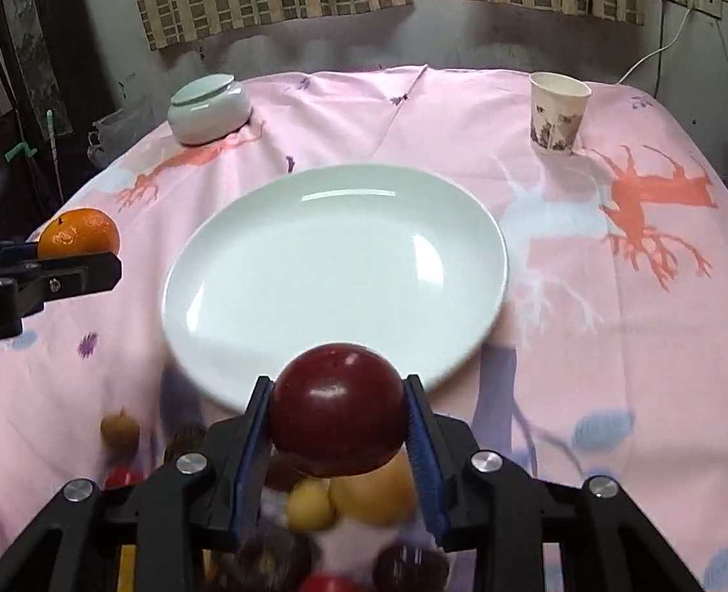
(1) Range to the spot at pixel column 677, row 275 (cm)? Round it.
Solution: 25 centimeters
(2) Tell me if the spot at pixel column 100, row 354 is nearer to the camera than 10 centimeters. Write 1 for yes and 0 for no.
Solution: 0
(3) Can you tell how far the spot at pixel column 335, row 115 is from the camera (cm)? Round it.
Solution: 53 centimeters
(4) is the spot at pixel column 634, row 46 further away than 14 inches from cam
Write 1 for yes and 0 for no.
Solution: 1
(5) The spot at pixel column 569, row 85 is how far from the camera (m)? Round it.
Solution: 0.37 meters
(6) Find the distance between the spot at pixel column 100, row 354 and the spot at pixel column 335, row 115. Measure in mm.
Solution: 436 millimeters
